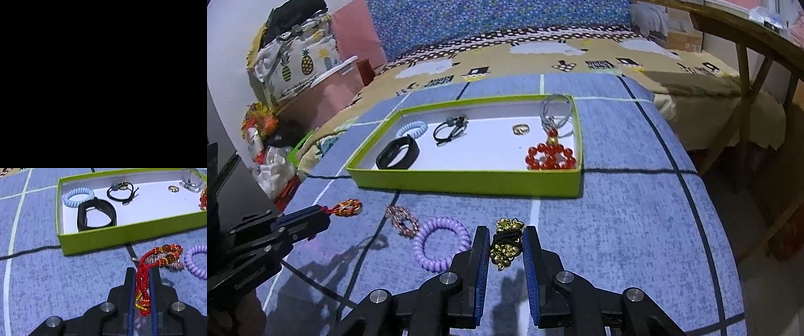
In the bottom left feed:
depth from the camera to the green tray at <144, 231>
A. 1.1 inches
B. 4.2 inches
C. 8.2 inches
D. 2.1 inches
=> C
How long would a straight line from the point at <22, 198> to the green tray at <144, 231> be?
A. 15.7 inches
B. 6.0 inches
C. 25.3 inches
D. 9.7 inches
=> D
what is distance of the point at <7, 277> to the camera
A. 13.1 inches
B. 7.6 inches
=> B
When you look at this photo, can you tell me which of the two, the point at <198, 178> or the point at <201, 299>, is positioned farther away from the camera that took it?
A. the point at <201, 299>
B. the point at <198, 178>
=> B
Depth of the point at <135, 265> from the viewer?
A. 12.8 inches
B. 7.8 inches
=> B
